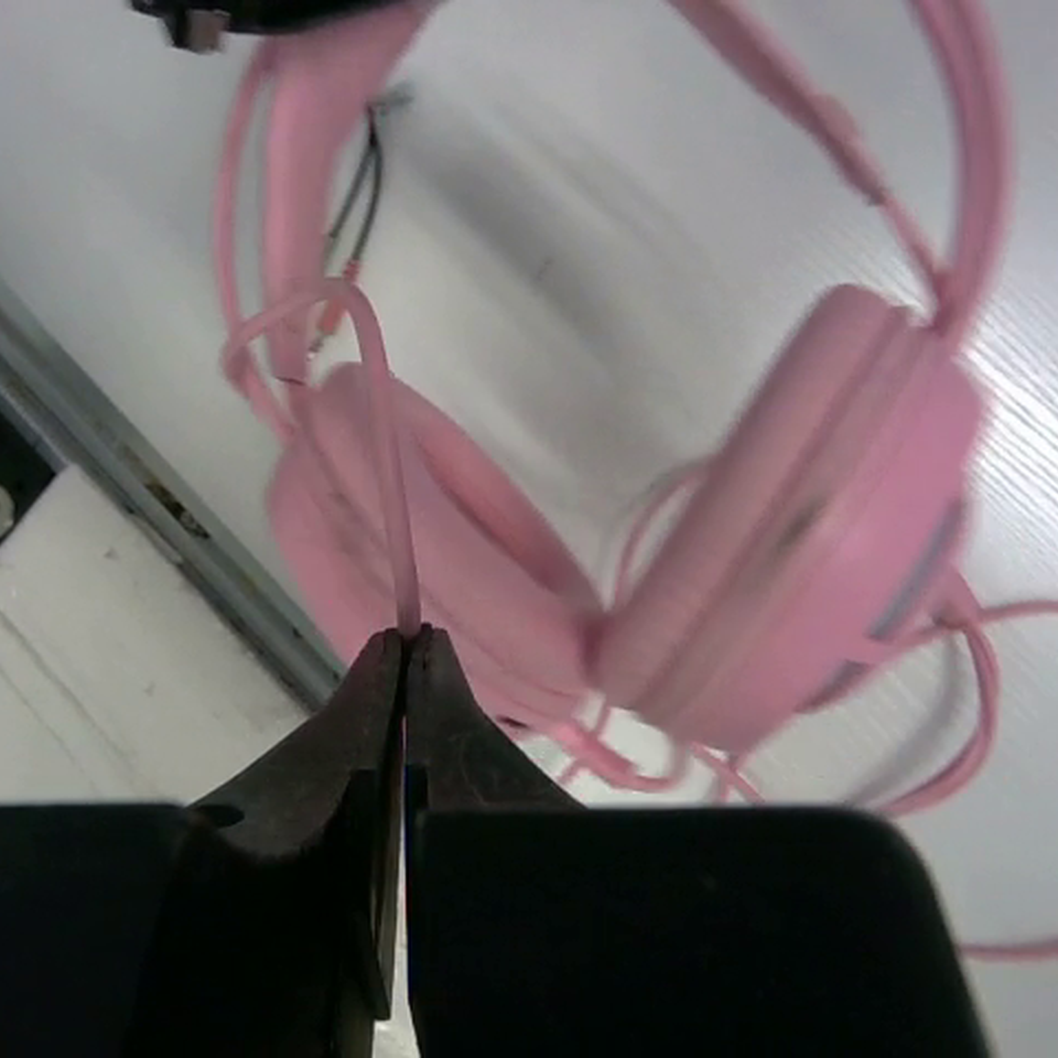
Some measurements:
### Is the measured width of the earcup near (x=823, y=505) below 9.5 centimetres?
yep

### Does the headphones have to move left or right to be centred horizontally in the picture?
left

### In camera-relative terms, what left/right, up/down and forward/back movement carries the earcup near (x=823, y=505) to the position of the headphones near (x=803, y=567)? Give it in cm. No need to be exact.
0 centimetres left, 1 centimetre down and 0 centimetres forward

